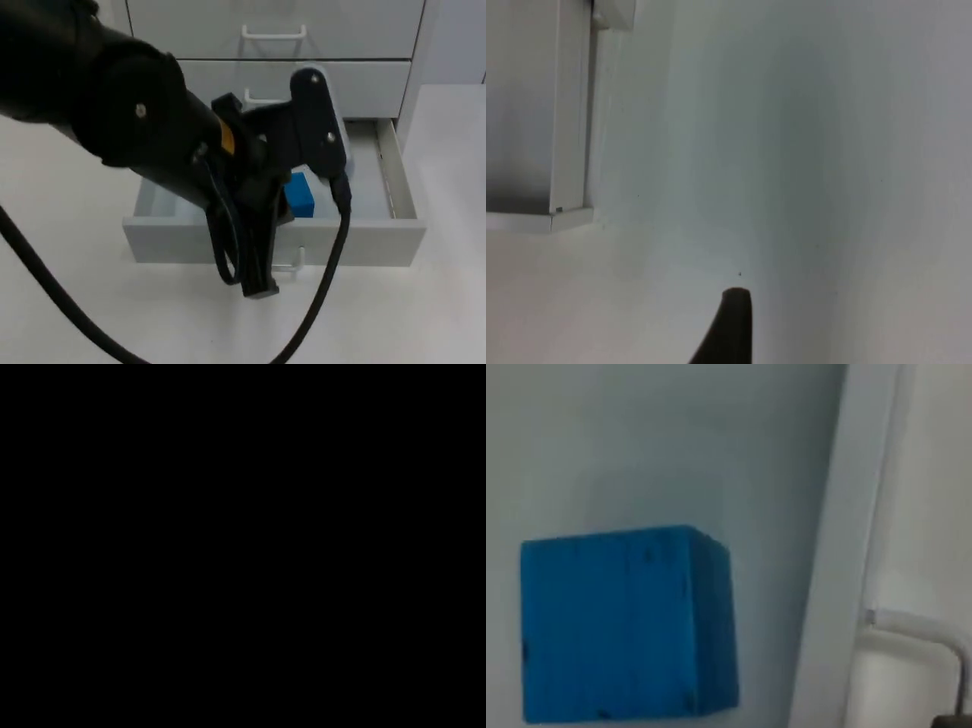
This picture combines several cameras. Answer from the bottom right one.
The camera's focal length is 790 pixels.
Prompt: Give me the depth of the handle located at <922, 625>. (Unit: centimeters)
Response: 23.8

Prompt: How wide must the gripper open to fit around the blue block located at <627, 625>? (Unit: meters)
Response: 0.068

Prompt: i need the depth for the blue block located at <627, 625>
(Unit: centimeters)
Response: 21.6

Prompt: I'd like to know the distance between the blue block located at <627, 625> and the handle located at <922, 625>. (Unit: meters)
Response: 0.090

